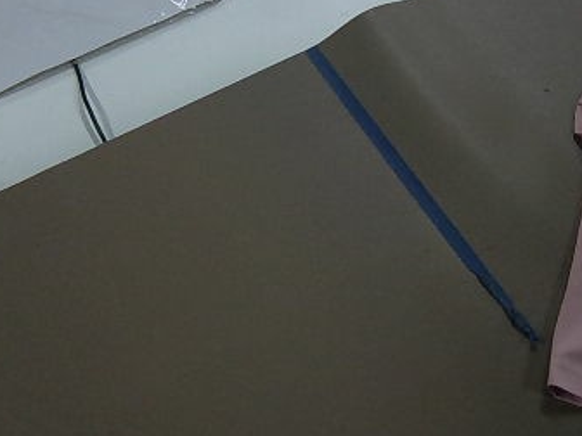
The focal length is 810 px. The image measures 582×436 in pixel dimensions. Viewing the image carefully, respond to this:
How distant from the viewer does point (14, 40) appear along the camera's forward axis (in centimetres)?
70.3

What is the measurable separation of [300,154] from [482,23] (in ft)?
0.56

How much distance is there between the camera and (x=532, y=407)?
1.455ft

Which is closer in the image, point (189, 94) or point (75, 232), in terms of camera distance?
point (75, 232)

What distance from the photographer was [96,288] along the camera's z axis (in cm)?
48.7

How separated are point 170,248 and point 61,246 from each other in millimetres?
66

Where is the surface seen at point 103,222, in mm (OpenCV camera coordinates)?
(-116, 2, 506)

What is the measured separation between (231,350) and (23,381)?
0.380ft

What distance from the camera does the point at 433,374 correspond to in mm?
454

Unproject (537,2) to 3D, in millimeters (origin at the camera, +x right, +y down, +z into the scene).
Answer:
(181, -158, 577)

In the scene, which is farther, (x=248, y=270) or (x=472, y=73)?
(x=472, y=73)

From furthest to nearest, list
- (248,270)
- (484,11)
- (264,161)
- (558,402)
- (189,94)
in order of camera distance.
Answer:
(189,94) > (484,11) > (264,161) > (248,270) > (558,402)

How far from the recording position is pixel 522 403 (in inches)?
17.49

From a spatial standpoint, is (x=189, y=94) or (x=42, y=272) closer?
(x=42, y=272)

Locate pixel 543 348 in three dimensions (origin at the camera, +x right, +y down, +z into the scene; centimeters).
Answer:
(14.4, 7.5, 45.8)

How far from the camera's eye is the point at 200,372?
0.46m

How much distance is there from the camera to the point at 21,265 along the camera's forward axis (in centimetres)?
49.5

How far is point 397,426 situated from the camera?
17.41 inches

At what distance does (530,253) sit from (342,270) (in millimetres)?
116

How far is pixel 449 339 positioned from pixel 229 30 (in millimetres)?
369

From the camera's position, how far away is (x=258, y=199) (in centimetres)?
50.9

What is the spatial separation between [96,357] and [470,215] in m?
0.24

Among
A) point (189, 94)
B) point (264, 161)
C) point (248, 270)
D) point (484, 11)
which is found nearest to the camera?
point (248, 270)
